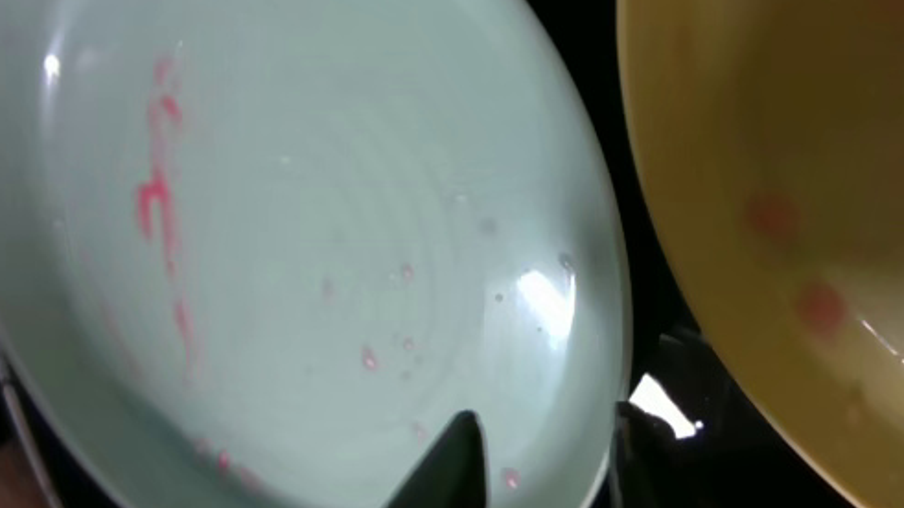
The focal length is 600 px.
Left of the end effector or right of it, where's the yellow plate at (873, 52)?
right
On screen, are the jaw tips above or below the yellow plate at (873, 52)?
below
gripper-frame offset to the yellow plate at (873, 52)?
right 0.051 m, up 0.059 m, forward 0.020 m
